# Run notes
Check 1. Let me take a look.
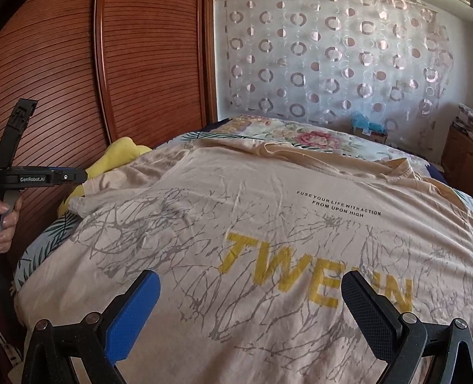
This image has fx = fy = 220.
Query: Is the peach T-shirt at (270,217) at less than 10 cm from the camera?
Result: no
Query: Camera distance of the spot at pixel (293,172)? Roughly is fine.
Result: 30 cm
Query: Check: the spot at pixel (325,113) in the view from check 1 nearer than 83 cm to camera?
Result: no
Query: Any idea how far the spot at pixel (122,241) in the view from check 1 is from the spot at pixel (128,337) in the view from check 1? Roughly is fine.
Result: 17 cm
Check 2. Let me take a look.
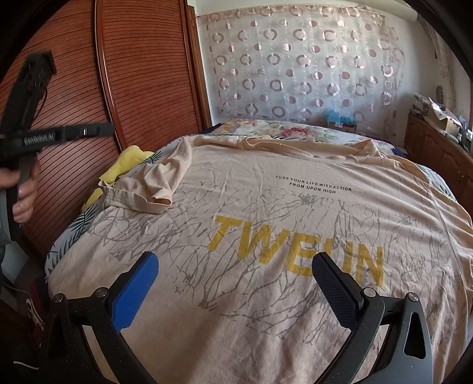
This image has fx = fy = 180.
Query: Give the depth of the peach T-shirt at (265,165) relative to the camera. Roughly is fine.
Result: 29 cm
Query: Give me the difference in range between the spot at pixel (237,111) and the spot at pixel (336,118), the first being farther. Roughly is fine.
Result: 52 cm
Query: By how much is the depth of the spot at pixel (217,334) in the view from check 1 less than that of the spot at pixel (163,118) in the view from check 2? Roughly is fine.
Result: 84 cm
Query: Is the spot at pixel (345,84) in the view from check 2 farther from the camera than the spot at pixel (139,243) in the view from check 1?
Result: yes
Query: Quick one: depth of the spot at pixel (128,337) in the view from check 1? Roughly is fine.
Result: 6 cm
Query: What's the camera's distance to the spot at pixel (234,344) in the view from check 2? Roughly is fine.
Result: 10 cm
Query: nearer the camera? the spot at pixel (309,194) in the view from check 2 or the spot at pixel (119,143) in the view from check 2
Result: the spot at pixel (309,194) in the view from check 2
